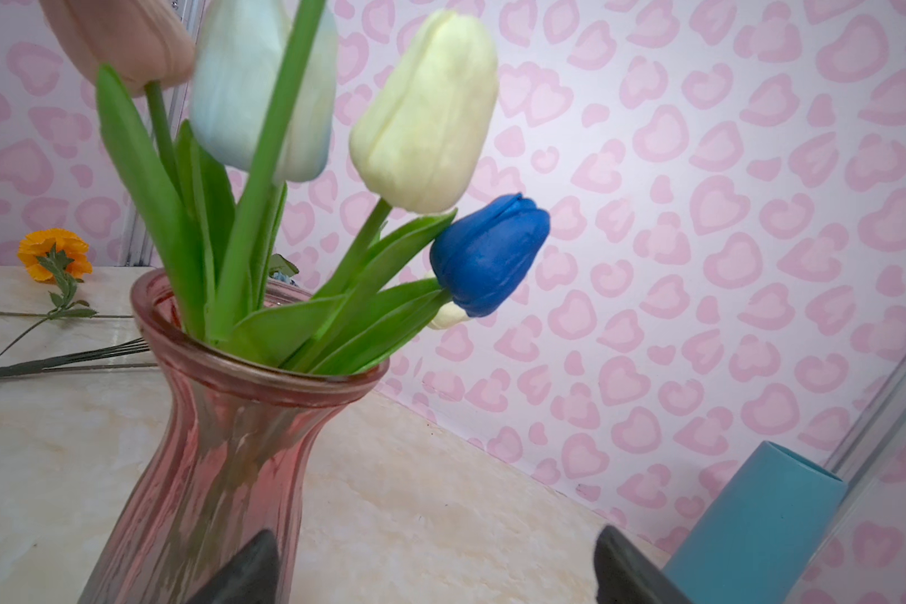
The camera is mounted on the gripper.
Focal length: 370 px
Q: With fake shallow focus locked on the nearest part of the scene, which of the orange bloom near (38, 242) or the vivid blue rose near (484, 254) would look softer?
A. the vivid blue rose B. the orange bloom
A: B
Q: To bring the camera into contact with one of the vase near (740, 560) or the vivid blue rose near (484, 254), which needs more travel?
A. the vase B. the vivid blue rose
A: A
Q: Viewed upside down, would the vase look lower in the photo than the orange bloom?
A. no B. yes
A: A
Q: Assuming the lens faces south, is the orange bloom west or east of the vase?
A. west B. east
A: B
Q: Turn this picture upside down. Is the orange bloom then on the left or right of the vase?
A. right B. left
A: A
